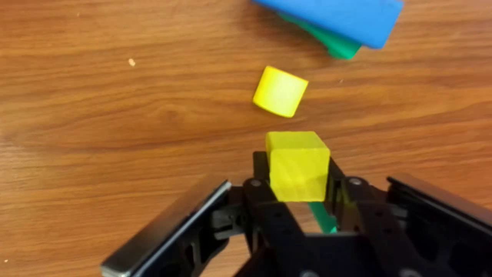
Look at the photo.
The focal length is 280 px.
true width of the yellow cube at [298, 151]: 3.0 centimeters
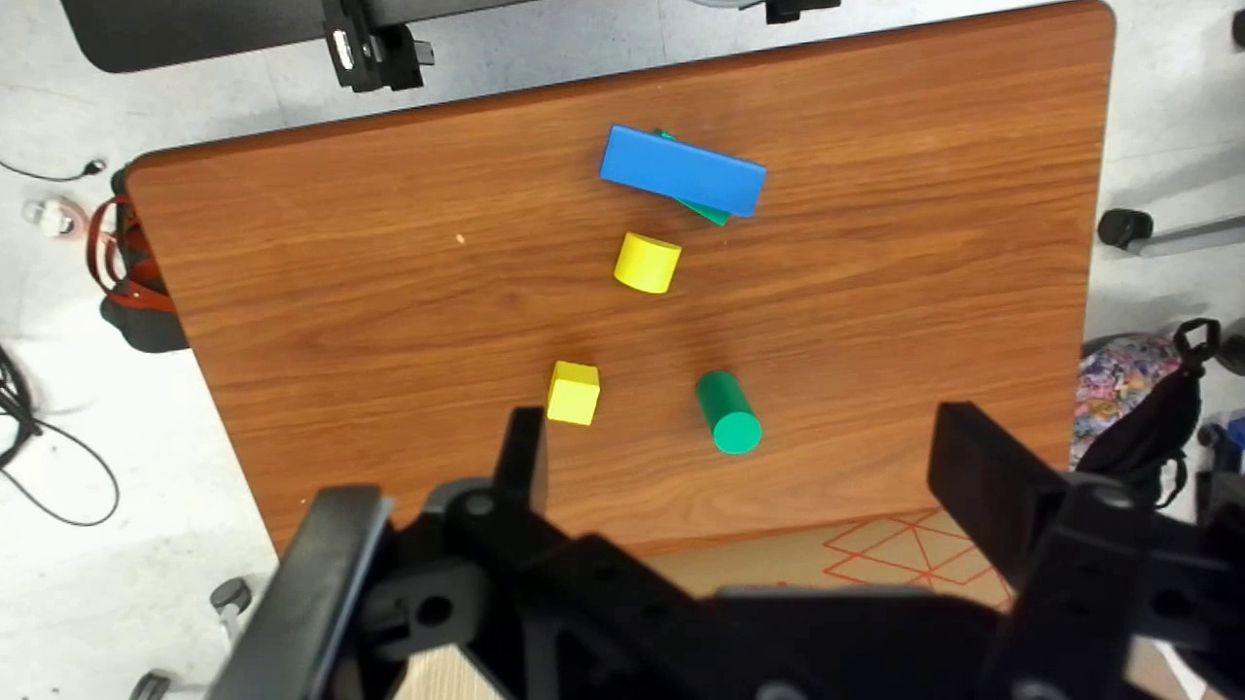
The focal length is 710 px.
true width of the blue block at [650, 163]: 2.8 centimeters
